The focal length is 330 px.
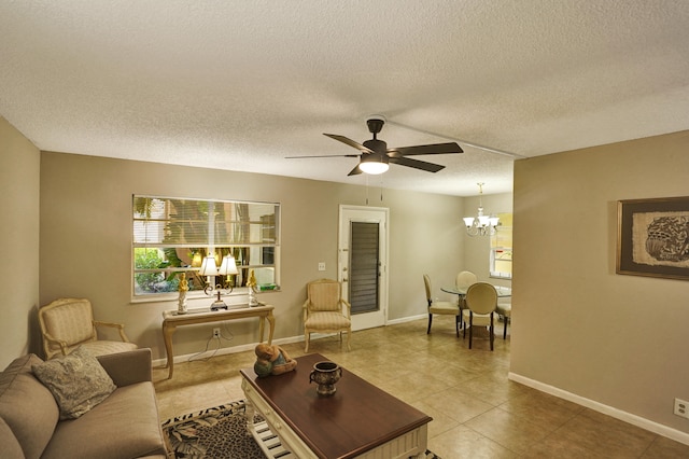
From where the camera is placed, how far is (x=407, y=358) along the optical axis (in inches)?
175

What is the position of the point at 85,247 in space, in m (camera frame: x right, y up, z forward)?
(-2.89, -0.20, 3.72)

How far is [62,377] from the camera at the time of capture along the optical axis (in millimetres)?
2145

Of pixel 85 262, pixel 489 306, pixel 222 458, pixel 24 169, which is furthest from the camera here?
pixel 489 306

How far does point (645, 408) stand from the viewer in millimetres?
2852

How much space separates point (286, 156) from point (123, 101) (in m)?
1.73

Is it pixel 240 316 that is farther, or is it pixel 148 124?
pixel 240 316

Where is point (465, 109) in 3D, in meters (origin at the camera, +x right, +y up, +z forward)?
(0.84, 0.83, 2.32)

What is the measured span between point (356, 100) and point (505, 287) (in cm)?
548

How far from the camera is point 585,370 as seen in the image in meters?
3.22

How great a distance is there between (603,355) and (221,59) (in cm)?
392

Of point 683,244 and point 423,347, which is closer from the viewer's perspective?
point 683,244

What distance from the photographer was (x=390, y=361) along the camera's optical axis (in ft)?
14.2

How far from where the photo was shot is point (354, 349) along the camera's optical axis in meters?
4.79

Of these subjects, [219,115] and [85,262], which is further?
[85,262]

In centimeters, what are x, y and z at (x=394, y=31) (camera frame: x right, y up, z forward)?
(22, 87, 146)

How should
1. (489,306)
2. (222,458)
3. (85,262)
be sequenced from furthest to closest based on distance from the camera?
1. (489,306)
2. (85,262)
3. (222,458)

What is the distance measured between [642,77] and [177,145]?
11.9ft

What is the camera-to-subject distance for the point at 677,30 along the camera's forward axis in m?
1.42

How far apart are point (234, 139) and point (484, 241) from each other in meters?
5.49

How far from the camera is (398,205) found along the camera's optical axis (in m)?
6.21

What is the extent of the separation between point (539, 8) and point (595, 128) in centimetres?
187

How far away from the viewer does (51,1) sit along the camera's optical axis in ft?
4.18
